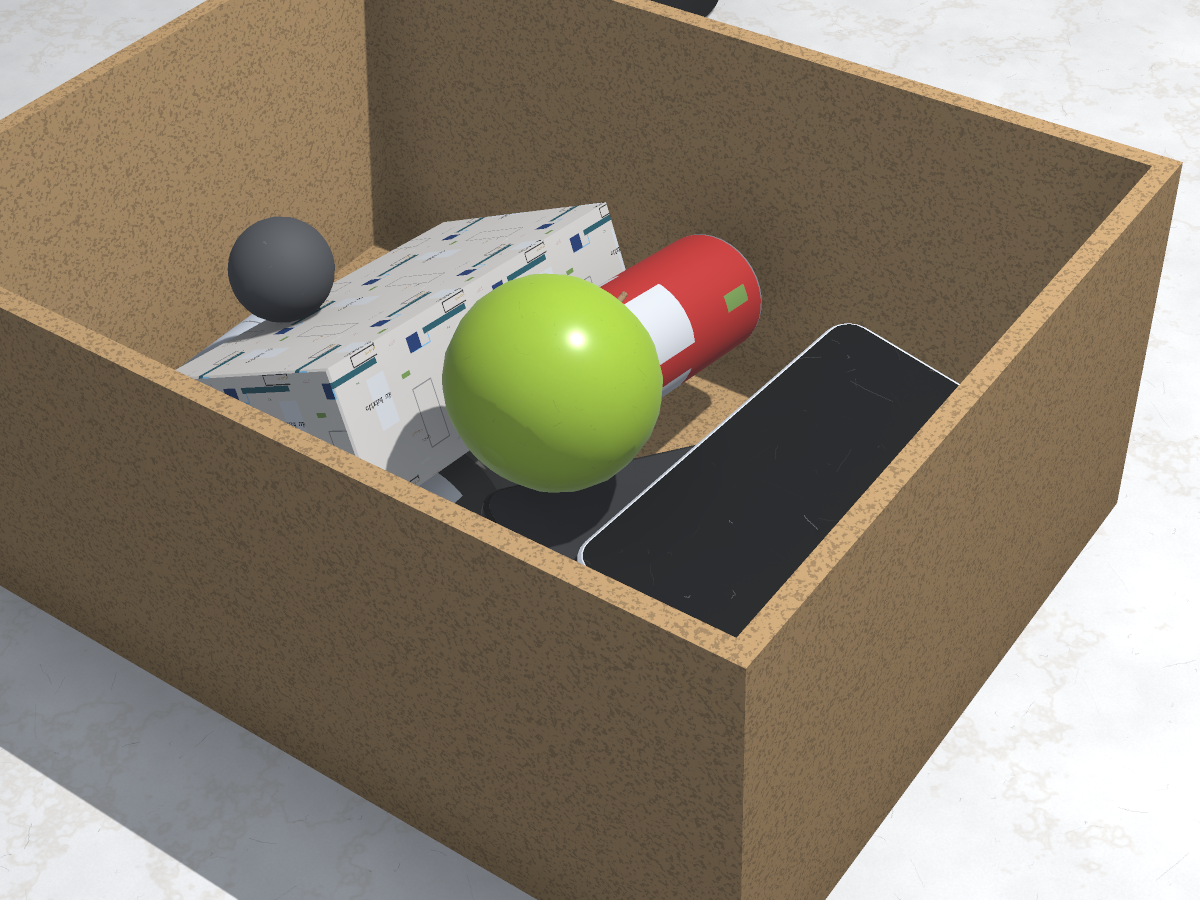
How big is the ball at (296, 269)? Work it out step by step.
Real span ≈ 4.2 cm
Opposite edges: (228, 269), (334, 269)
Apparent span = 334 - 228 = 106 px
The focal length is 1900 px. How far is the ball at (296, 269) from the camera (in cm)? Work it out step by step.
Depth = focal length · real span / apparent span = 1900 · 4.2 / 106 = 75.3 cm
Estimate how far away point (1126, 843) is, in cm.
67.6
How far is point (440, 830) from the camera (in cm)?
68.1
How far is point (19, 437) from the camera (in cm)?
70.5
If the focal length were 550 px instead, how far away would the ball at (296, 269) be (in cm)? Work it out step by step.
Depth = focal length · real span / apparent span = 550 · 4.2 / 106 = 21.8 cm
